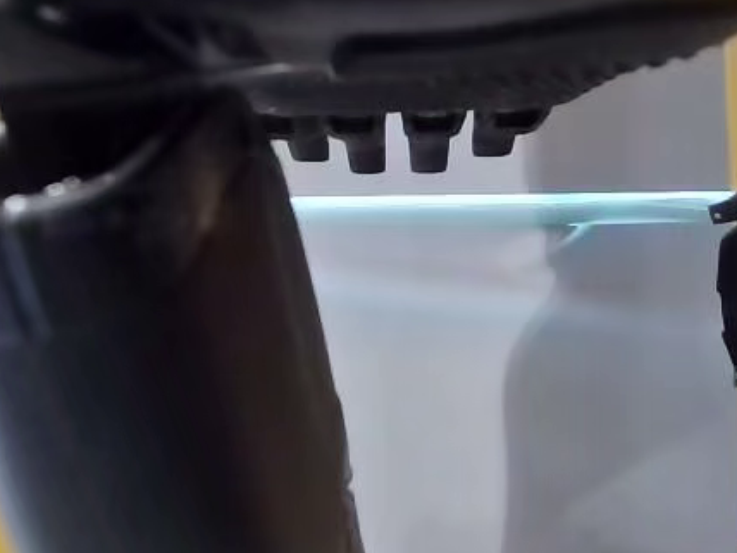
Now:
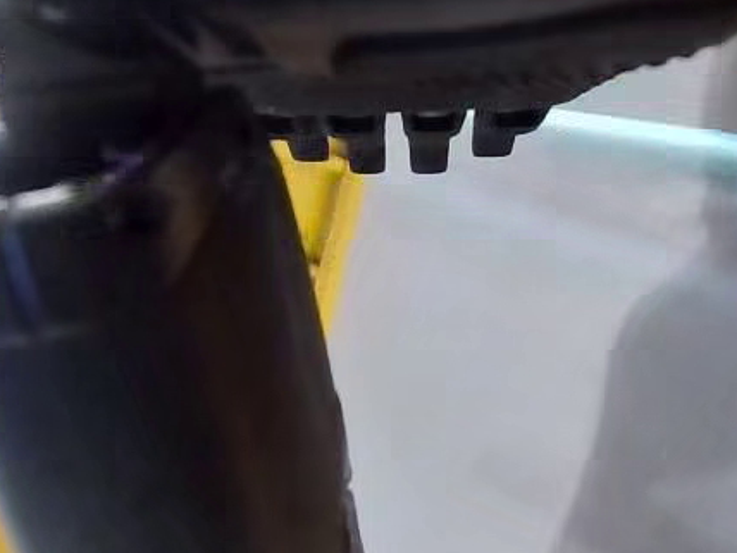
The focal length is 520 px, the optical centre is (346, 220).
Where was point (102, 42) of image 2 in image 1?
on the gripper
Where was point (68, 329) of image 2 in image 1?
on the gripper
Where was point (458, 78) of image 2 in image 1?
on the gripper
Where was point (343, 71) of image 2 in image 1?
on the gripper
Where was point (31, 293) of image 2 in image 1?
on the gripper
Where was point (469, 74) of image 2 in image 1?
on the gripper
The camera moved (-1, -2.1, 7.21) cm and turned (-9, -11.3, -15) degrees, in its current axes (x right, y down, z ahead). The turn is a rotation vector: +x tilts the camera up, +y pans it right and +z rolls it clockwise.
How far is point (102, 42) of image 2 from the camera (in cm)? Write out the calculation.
Same point in image 1: it moves with the camera, so can't triangulate
Estimated depth ~ 4.9 cm
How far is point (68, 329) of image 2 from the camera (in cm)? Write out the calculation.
Same point in image 1: it moves with the camera, so can't triangulate
Estimated depth ~ 5.2 cm
